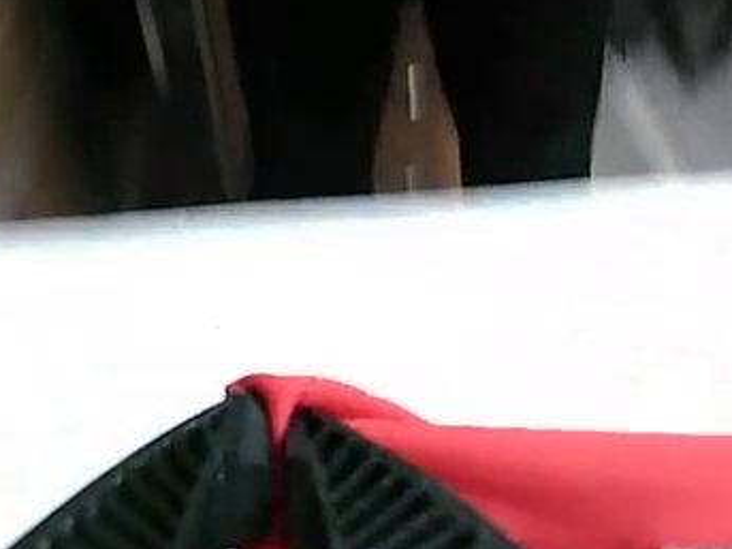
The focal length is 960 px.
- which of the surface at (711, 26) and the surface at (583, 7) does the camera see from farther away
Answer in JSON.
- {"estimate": "surface at (711, 26)"}
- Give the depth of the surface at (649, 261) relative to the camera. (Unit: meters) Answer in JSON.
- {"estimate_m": 0.56}
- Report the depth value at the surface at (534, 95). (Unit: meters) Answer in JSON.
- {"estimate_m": 0.92}
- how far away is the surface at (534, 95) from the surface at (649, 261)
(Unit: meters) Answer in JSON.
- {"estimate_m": 0.39}
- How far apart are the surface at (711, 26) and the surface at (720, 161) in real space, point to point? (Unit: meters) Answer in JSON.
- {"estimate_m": 0.45}
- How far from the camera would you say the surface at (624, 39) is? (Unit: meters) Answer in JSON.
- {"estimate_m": 2.03}
